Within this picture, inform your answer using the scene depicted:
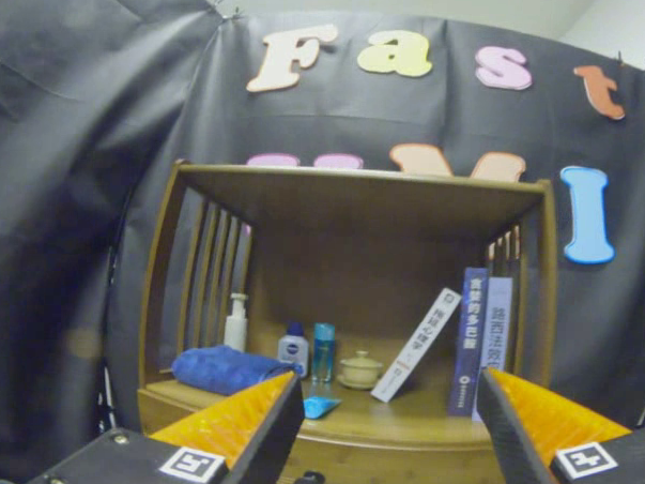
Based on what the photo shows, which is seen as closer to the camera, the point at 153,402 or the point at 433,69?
the point at 153,402

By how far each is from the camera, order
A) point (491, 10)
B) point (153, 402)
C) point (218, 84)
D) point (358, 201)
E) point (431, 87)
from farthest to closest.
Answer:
1. point (491, 10)
2. point (218, 84)
3. point (431, 87)
4. point (358, 201)
5. point (153, 402)

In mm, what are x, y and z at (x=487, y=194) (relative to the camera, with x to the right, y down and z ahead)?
(229, -78, 449)

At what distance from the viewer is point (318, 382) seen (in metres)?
0.654

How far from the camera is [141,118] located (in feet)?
2.942

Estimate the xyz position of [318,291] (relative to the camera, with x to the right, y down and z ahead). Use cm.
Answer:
(-1.2, 12.7, 77.8)

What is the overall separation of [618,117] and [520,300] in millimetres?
1081

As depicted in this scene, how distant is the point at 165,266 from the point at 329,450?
371 mm

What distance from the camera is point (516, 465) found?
0.074 metres

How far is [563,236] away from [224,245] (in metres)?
0.815

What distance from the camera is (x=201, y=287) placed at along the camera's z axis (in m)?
0.614

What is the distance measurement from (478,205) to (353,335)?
423mm

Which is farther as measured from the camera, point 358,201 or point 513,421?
point 358,201

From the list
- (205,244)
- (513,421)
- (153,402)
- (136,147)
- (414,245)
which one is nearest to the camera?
(513,421)

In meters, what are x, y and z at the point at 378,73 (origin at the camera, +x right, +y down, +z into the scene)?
(0.160, -0.653, 1.049)

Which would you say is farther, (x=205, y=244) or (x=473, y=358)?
(x=205, y=244)

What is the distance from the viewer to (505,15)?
1.303 meters

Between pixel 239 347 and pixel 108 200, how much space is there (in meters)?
0.571

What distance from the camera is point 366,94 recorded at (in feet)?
3.317

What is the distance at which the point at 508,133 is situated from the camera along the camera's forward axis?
0.890 meters

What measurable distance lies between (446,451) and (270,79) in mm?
1267

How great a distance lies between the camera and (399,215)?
0.609 m

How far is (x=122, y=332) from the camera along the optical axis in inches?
31.04
